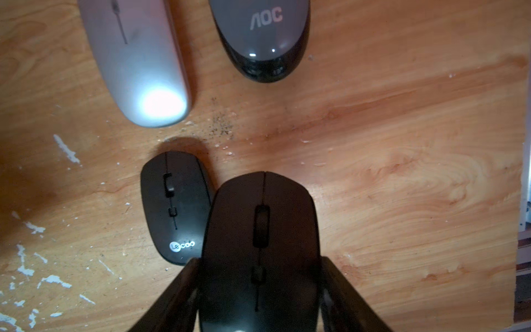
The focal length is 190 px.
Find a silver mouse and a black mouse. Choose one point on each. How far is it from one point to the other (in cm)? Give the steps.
Silver mouse: pixel (130, 29), depth ≈ 11.9 cm
Black mouse: pixel (260, 266), depth ≈ 7.6 cm
Gap in the image plane ≈ 14.6 cm
Depth gap = 11.9 - 7.6 = 4.3 cm
Total distance = sqrt(gap in the image plane^2 + depth gap^2) = sqrt(14.6^2 + 4.3^2) = 15.2 cm
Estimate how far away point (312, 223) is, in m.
0.088
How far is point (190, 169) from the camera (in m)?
0.149
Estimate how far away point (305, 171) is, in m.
0.165
